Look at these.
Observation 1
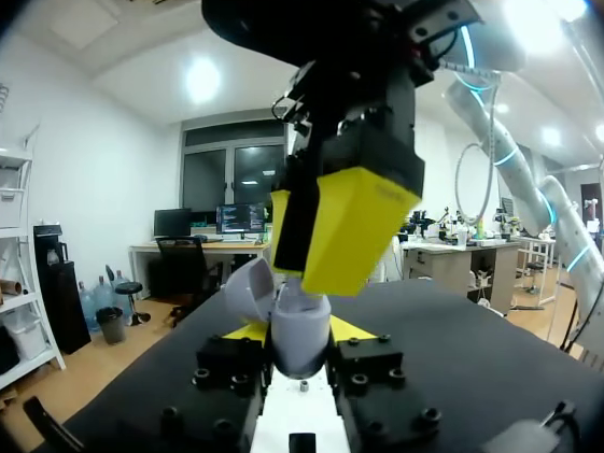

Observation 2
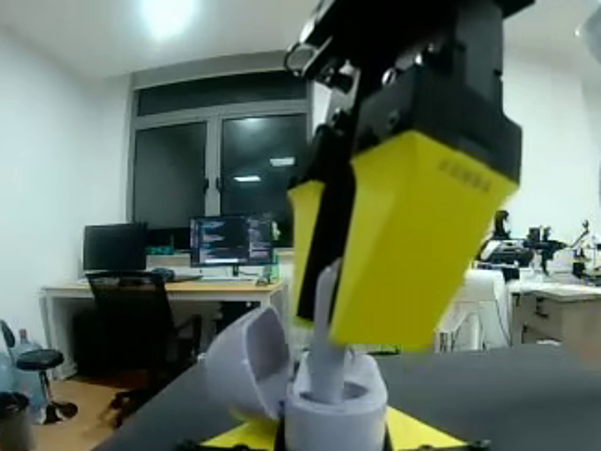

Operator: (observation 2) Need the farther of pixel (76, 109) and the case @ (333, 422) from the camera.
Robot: pixel (76, 109)
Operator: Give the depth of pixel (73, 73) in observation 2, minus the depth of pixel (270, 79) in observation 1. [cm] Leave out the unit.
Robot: 54
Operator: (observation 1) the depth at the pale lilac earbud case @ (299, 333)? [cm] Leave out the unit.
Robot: 8
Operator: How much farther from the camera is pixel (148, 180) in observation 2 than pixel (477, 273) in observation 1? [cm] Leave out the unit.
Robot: 188
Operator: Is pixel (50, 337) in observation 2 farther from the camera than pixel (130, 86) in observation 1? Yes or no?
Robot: yes
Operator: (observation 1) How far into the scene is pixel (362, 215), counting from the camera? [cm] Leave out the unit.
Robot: 6
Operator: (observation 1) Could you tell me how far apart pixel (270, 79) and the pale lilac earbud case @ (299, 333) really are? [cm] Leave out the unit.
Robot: 264
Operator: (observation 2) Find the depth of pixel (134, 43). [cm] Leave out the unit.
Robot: 254
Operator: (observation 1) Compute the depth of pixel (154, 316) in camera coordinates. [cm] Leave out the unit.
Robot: 186
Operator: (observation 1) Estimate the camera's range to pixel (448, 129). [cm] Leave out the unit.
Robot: 261
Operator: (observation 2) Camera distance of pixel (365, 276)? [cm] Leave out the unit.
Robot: 6
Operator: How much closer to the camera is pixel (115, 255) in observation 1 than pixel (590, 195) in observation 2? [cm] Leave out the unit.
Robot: 59
